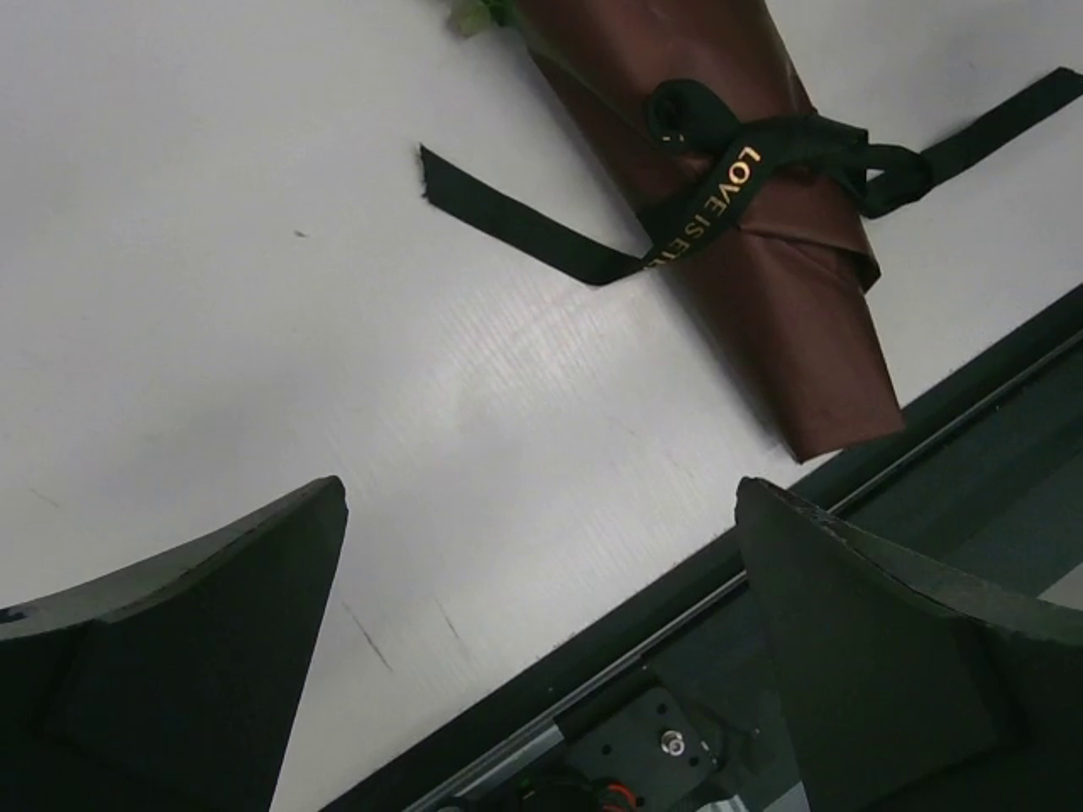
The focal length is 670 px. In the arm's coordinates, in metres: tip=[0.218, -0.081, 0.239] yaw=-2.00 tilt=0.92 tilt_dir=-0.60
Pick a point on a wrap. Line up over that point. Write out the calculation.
Wrap: pixel (775, 283)
Where the gripper would land: (455, 452)
Offset right in the picture ≈ 0.162 m
Offset up in the picture ≈ 0.088 m
Picture right, in the arm's axes = (cos(yaw), sin(yaw)) = (cos(-2.00), sin(-2.00)) = (-0.416, -0.909)
Picture up, in the arm's axes = (-sin(yaw), cos(yaw)) = (0.909, -0.416)
Move = offset right × picture right + offset up × picture up = 0.162 × (-0.416, -0.909) + 0.088 × (0.909, -0.416) = (0.013, -0.184) m
Target = tip + move = (0.218, -0.081) + (0.013, -0.184) = (0.231, -0.265) m
Distance to move = √(0.013² + (-0.184)²) = 0.184 m
Lined up before moving (within 0.02 m)? 0.184 ≥ 0.02, so no
